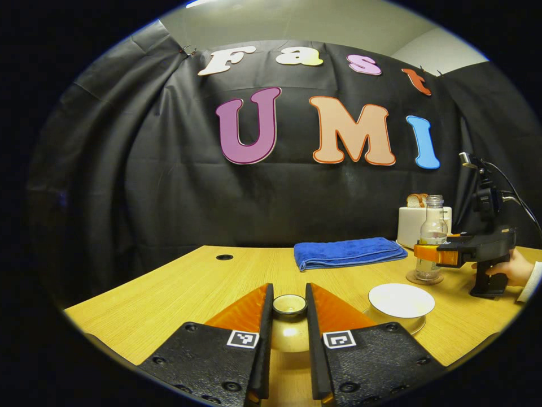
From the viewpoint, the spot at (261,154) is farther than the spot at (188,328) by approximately 547 millimeters.
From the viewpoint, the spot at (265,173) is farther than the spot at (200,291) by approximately 362 millimeters.
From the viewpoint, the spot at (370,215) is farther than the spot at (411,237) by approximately 130 millimeters.
